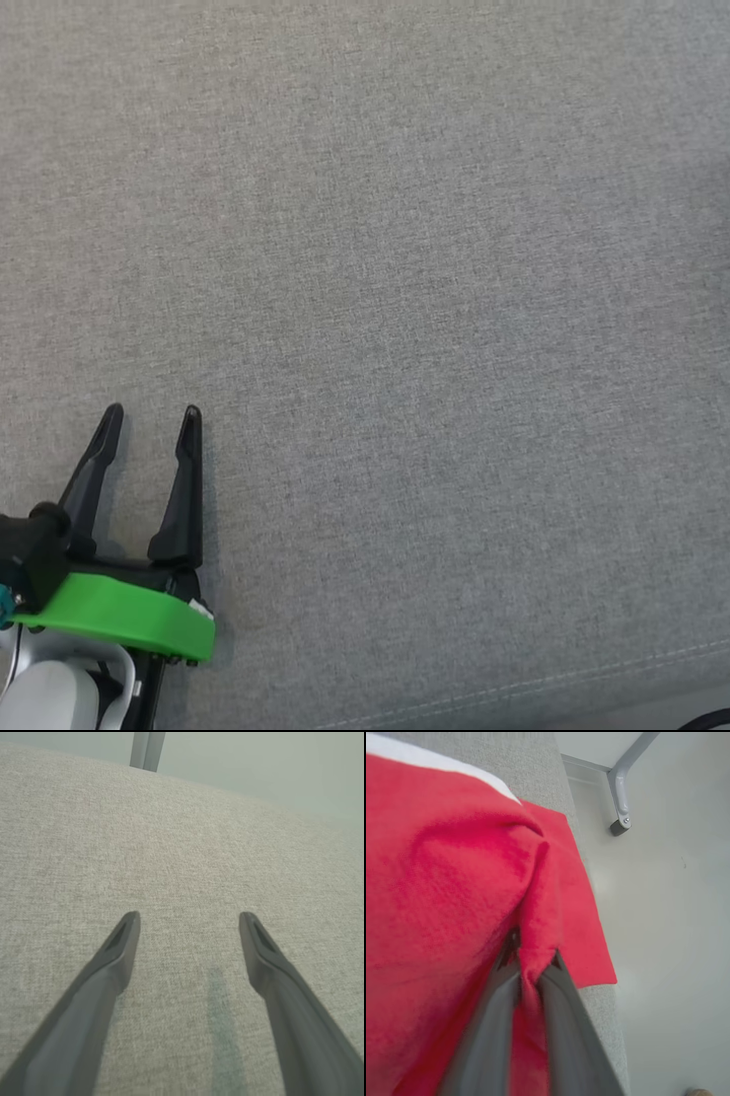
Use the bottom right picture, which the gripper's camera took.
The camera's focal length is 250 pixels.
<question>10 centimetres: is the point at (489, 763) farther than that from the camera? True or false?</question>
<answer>True.</answer>
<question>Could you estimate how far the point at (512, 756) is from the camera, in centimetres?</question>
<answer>Close to 22 centimetres.</answer>
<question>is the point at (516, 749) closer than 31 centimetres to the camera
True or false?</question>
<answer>True.</answer>
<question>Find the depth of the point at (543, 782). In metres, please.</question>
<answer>Estimated at 0.23 metres.</answer>
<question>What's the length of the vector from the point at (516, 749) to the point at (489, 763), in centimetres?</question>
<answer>Around 4 centimetres, point to point.</answer>
